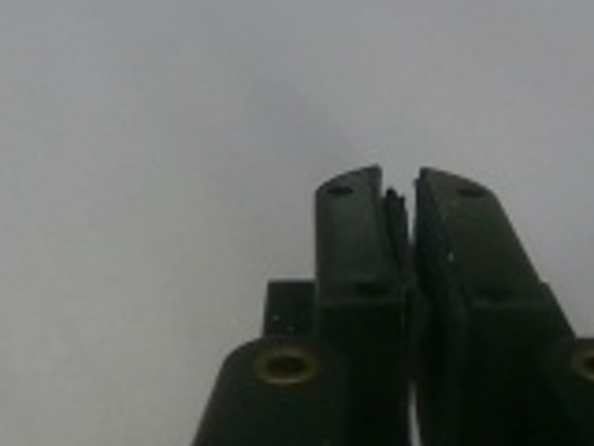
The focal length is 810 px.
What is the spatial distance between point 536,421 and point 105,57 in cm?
23.7

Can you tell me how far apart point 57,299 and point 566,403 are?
0.199 m

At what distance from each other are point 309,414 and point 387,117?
0.725 ft

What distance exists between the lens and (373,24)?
0.967 ft

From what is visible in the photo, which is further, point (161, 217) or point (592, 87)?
point (592, 87)

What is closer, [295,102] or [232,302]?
[232,302]

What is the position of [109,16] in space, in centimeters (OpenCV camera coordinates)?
(-6.6, -7.3, 28.6)

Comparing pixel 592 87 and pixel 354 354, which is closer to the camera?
pixel 354 354

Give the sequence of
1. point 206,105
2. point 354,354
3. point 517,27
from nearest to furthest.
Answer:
1. point 354,354
2. point 206,105
3. point 517,27

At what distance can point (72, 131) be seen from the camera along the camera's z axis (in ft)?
0.869

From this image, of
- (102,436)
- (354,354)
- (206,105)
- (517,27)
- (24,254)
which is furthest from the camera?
(517,27)

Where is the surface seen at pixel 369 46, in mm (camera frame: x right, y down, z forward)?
(26, -64, 290)

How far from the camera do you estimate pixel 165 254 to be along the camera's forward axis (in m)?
0.250

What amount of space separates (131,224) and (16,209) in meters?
0.036

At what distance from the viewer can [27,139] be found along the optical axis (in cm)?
26.3

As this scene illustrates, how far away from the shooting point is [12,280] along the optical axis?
242 millimetres

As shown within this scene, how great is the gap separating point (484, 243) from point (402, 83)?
8.08 inches

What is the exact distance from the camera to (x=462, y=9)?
0.990 ft

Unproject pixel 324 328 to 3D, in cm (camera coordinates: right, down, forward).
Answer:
(0.3, 1.0, 7.9)

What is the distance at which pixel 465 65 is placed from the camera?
291 millimetres

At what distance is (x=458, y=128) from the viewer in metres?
0.278

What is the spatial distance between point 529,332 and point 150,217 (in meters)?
0.192

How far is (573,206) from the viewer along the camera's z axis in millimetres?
269
